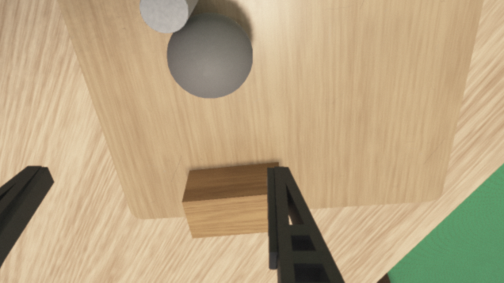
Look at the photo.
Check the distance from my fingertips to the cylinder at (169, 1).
14.5 cm.

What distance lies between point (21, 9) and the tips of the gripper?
25.6 cm.

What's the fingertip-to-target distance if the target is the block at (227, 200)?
22.5 cm.

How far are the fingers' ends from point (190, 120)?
22.7 cm.

